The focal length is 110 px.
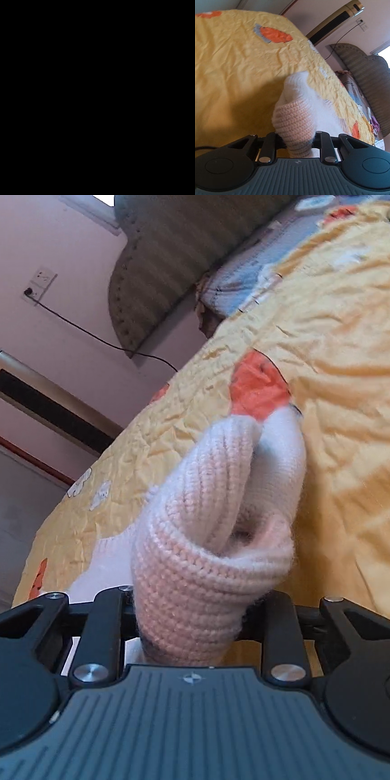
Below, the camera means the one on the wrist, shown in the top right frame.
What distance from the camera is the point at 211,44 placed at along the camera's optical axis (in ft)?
0.56

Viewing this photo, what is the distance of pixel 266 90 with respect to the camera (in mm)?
230

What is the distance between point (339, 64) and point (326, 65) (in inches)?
32.40

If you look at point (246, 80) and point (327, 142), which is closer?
point (327, 142)

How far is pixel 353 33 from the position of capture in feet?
3.43

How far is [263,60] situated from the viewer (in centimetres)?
26.6

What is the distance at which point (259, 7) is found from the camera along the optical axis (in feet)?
2.37

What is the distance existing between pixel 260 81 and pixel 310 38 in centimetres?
81.2

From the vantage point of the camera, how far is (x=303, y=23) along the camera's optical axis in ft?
3.89

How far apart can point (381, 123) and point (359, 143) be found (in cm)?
219.8

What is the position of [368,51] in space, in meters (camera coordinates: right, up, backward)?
(0.951, 0.598, -1.096)

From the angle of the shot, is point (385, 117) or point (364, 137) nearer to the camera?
point (364, 137)

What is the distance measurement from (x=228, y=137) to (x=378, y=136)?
1.62m

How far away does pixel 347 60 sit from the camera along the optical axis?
1.24m

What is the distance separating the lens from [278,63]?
30.3 cm

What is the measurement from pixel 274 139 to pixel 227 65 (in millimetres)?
174

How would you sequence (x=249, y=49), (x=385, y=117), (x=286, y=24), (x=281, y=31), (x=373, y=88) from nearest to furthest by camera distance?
(x=249, y=49) < (x=281, y=31) < (x=286, y=24) < (x=373, y=88) < (x=385, y=117)

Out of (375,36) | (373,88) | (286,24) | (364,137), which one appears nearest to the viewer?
(286,24)

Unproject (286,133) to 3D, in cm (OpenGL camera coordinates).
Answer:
(-0.6, -3.4, -10.2)

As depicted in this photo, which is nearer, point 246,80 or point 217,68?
point 217,68

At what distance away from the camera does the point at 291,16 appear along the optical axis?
117.2 centimetres

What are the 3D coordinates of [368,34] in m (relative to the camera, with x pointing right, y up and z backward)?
(0.910, 0.777, -0.978)

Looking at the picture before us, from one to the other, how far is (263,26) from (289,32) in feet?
0.60
